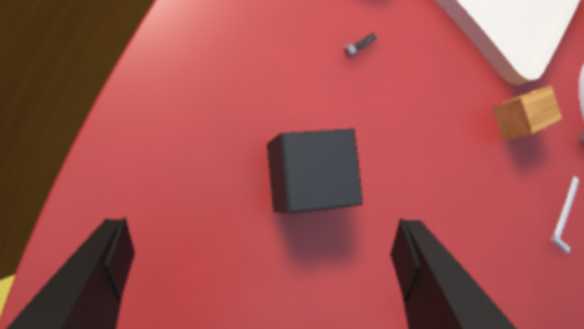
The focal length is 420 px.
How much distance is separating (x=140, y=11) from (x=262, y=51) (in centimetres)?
45.7

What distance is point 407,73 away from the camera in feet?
0.873

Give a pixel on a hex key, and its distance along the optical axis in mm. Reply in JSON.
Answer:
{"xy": [564, 215], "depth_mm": 287}

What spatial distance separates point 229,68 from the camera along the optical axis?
23.8cm

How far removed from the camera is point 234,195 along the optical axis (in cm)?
23.2

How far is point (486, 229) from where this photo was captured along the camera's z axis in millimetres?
271

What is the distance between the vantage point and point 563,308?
0.287 m

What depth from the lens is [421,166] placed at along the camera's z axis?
0.860ft

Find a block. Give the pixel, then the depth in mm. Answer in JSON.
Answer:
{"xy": [314, 171], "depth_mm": 203}

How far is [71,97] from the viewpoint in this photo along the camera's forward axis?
499 mm

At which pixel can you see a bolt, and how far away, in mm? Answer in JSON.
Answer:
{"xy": [358, 46], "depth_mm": 252}

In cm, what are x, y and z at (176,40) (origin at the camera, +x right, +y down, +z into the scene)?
(-6.7, -7.2, 23.1)

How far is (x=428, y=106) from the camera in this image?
0.268 metres

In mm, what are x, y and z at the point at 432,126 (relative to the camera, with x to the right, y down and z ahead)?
(93, -25, 267)
